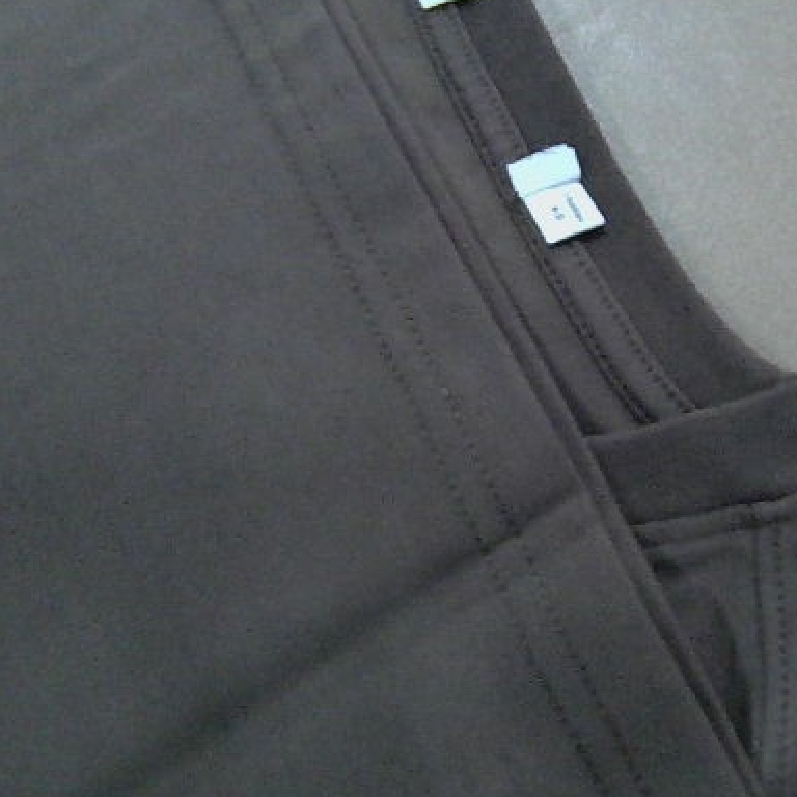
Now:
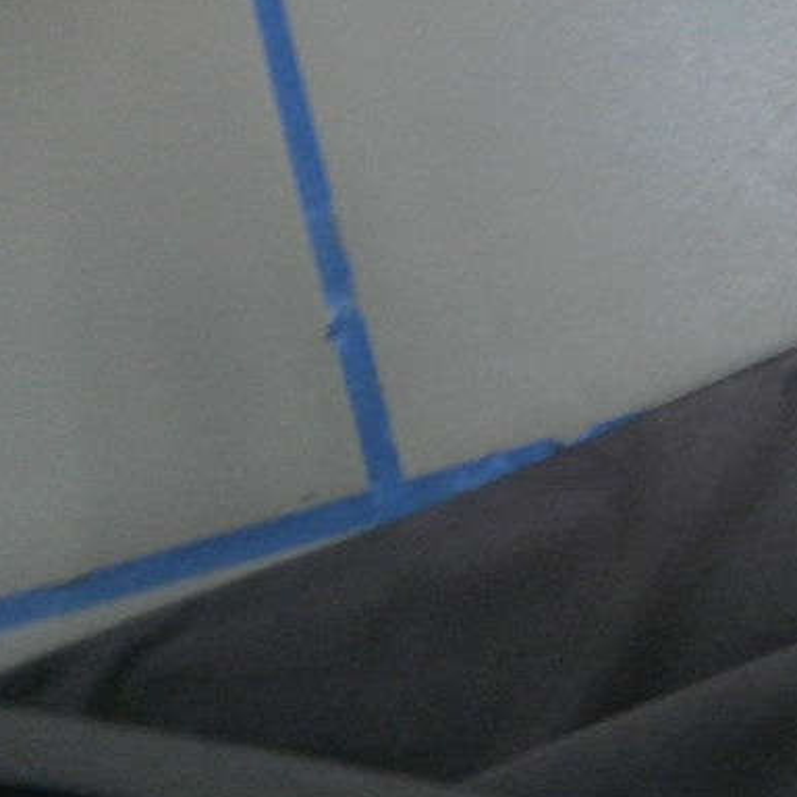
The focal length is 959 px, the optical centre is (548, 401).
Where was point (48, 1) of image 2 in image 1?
out of view
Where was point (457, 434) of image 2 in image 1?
out of view
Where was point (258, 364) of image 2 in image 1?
out of view
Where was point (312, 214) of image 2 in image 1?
out of view
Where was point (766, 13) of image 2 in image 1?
out of view
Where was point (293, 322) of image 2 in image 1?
out of view
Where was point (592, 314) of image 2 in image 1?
out of view
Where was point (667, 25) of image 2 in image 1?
out of view
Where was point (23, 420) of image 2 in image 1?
out of view
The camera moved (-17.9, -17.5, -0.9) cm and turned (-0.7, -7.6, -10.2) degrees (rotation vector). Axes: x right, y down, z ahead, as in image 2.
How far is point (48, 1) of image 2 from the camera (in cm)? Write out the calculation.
In image 1: out of view, so can't triangulate
Depth ≈ 32.6 cm
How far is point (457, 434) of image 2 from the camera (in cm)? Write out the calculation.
In image 1: out of view, so can't triangulate
Depth ≈ 26.1 cm
